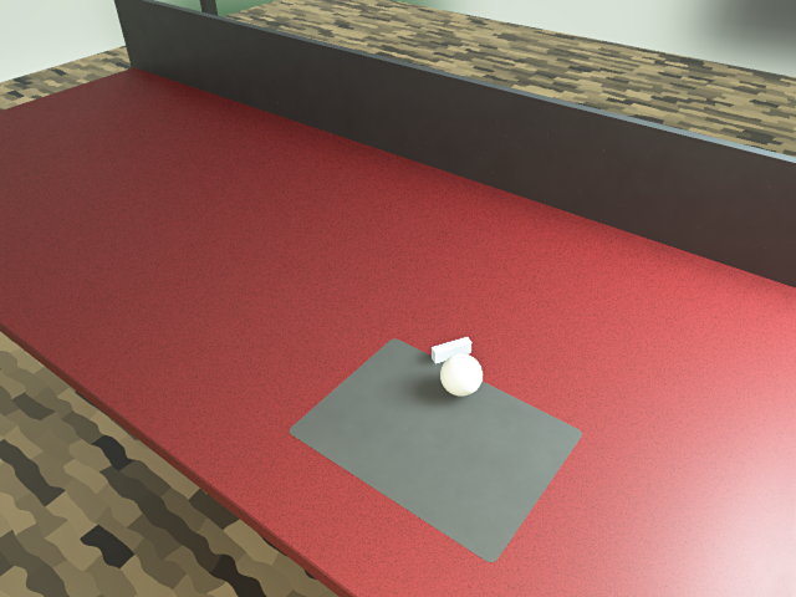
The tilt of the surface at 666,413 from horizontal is 0 degrees.
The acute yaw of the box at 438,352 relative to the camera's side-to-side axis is 22 degrees.
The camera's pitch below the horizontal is 38 degrees.
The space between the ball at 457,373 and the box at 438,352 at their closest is 0.03 metres.
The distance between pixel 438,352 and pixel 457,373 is 0.08 metres.
